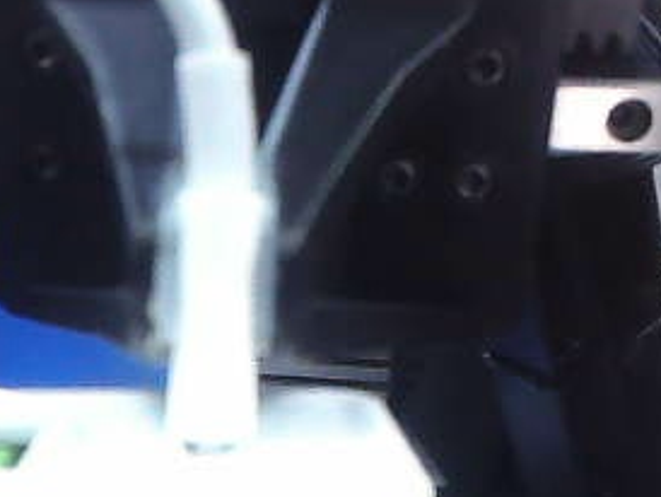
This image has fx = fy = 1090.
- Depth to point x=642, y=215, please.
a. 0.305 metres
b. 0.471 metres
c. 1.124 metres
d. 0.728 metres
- a. 0.305 metres
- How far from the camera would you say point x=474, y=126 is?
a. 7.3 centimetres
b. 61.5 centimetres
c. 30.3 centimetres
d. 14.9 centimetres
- d. 14.9 centimetres
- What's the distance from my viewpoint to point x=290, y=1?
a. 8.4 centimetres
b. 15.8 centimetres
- b. 15.8 centimetres
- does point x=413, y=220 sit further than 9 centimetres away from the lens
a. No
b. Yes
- b. Yes
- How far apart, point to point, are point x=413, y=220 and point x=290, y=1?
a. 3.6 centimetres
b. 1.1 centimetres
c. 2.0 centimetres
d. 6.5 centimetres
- a. 3.6 centimetres
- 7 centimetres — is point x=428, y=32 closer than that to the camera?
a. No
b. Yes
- a. No
